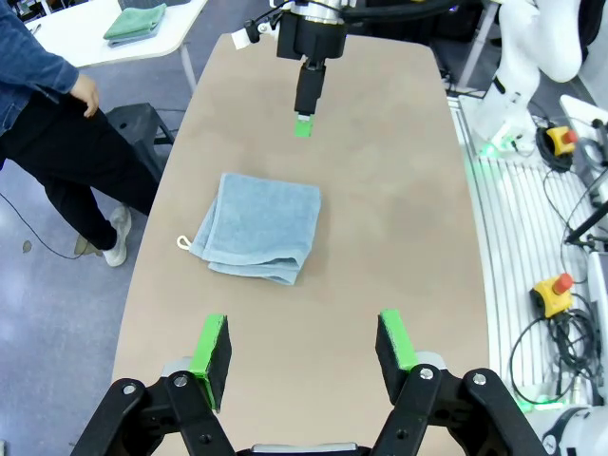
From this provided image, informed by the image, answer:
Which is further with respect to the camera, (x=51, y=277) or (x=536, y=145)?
(x=51, y=277)

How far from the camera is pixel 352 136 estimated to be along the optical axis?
2.209 feet

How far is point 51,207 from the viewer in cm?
162.7

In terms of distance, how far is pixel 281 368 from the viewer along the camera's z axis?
0.480 metres

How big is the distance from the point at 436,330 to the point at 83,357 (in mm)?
1505

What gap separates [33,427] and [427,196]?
191.4 centimetres

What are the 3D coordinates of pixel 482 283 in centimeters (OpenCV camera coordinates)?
(31.0, 8.4, 53.6)

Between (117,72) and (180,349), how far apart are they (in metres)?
2.511

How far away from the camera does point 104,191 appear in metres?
1.048

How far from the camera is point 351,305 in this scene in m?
0.522

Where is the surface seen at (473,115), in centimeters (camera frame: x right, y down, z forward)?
(48.7, -34.0, 85.9)

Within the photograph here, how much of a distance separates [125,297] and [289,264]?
3.921 feet

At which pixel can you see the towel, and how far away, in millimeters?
(257, 226), 579 millimeters

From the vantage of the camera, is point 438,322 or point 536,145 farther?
point 536,145

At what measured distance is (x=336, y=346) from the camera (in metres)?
0.494

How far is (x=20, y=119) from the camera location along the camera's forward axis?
2.069 feet

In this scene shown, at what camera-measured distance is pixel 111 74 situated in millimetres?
2155

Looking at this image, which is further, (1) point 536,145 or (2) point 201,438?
(1) point 536,145
